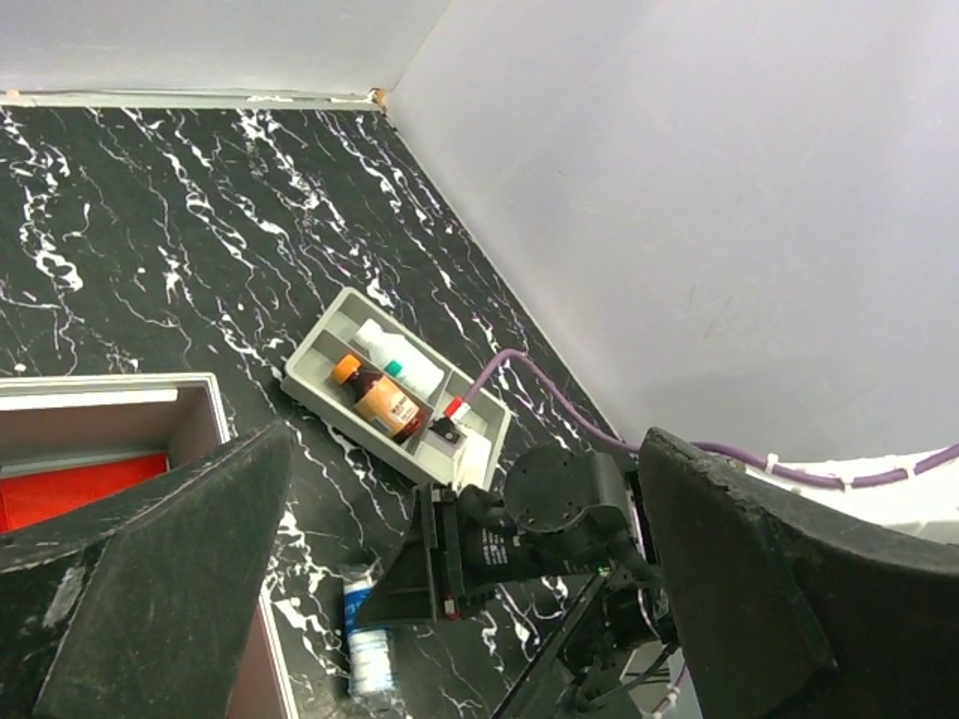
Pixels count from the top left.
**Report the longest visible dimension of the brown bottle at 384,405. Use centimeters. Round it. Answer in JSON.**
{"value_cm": 10}

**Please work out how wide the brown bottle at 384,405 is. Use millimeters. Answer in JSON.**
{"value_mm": 45}

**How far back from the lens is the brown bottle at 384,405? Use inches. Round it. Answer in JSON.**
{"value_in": 22}

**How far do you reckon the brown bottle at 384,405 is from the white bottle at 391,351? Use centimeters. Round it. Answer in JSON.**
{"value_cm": 7}

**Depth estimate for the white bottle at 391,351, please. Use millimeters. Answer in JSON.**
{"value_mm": 607}

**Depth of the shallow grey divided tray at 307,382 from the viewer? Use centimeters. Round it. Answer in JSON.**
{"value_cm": 57}

